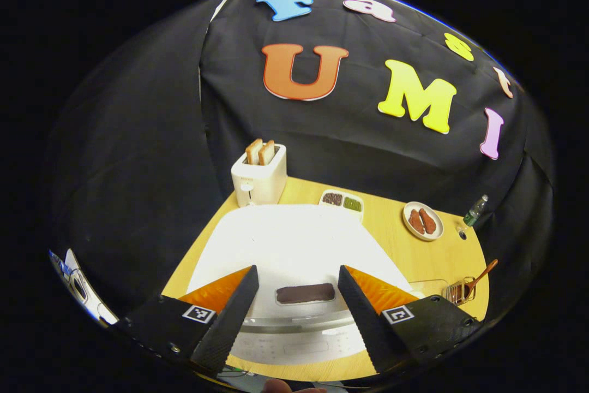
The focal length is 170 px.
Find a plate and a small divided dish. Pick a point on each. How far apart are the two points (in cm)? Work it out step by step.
Plate: pixel (415, 205), depth ~ 58.7 cm
Small divided dish: pixel (338, 198), depth ~ 58.5 cm
Gap across the image ~ 32.5 cm
Depth gap = 58.7 - 58.5 = 0.2 cm
Distance = sqrt(gap across the image**2 + depth gap**2) = sqrt(32.5**2 + 0.2**2) = 32.5 cm
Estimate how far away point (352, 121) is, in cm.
55.5
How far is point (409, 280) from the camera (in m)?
0.359
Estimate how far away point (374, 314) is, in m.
0.073
